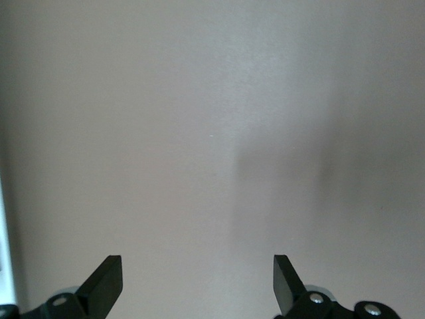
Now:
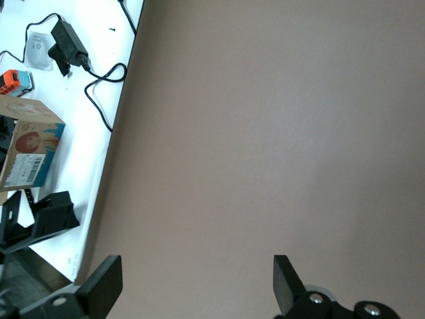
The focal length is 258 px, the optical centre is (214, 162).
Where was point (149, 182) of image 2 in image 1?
[66, 187]
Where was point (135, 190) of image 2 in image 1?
[52, 203]
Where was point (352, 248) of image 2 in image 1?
[369, 200]
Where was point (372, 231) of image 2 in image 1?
[394, 167]
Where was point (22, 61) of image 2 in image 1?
out of view
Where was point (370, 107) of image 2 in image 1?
out of view
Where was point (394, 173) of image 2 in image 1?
[411, 69]
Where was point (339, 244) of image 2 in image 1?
[350, 199]
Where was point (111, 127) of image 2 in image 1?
out of view
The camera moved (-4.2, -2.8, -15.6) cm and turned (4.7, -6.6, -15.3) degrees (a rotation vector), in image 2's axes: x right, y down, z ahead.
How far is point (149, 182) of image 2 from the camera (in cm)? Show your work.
Same point in image 1: (66, 187)
Lens distortion: small
With the camera's turn undone = (66, 187) rotated by (-4.7, 6.6, 15.3) degrees = (98, 172)
Parallax in x = 98 - 149 = -51 px
Pixels from centre = 98 - 214 = -116 px
Depth = (focal length × move right - pixels from centre × move ahead) / parallax = (258 × (-4.2) - (-116) × (-15.6)) / (-51) = (-1083.6 - 1809.6) / (-51) = -2893.2 / (-51) = 56.7 cm
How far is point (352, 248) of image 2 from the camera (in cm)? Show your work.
Same point in image 1: (369, 200)
Lens distortion: small
With the camera's turn undone = (369, 200) rotated by (-4.7, 6.6, 15.3) degrees = (396, 274)
Parallax in x = 396 - 352 = 44 px
Pixels from centre = 396 - 214 = 182 px
Depth = (focal length × move right - pixels from centre × move ahead) / parallax = (258 × (-4.2) - 182 × (-15.6)) / 44 = (-1083.6 - (-2839.2)) / 44 = 1755.6 / 44 = 39.9 cm
